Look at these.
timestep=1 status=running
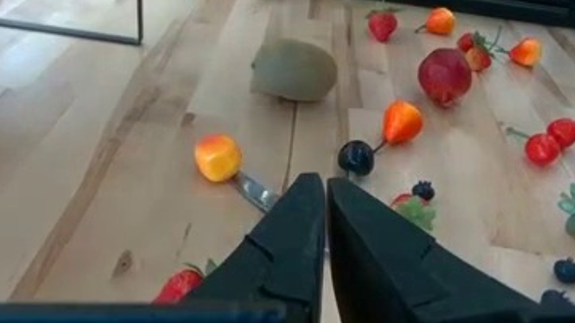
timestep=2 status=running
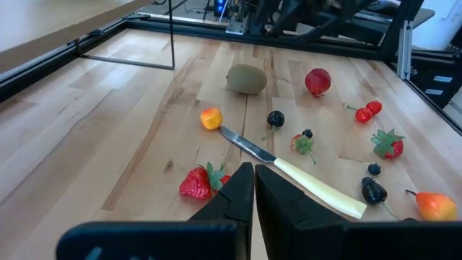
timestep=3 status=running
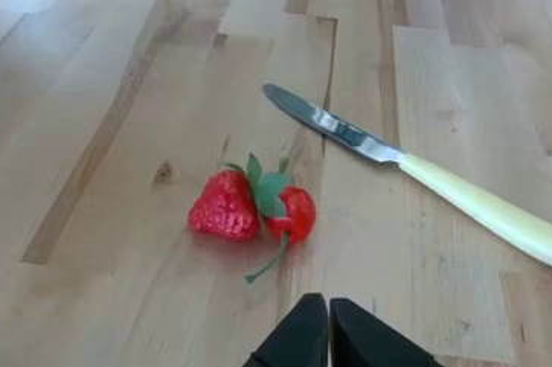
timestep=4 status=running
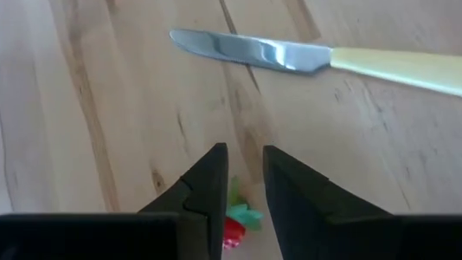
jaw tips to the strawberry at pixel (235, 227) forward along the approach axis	14 mm
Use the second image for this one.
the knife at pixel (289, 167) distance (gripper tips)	183 mm
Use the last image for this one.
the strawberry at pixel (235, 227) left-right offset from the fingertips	left 2 mm
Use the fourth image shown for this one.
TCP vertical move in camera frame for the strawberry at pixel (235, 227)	down
